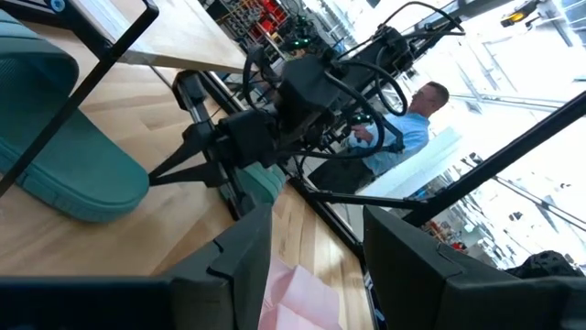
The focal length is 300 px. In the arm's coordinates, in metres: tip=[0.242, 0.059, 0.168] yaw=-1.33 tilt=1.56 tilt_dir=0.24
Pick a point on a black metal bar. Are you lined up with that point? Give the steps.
Black metal bar: at (147, 17)
Spot straight below the gripper: below the picture
Gap right in the picture ~ -0.116 m
Gap up in the picture ~ 0.077 m
Picture right, in the arm's axes = (cos(yaw), sin(yaw)) = (cos(-1.33), sin(-1.33)) = (0.238, -0.971)
Picture up, in the arm's axes = (-sin(yaw), cos(yaw)) = (0.971, 0.238)
Move = gap right * picture right + gap up * picture up = -0.116 * (0.238, -0.971) + 0.077 * (0.971, 0.238) = (0.047, 0.131) m
Goal = tip + move = (0.242, 0.059) + (0.047, 0.131) = (0.289, 0.190) m
Distance to move = sqrt(0.047**2 + 0.131**2) = 0.139 m
Lined up (within 0.02 m)? 0.139 >= 0.02, so no
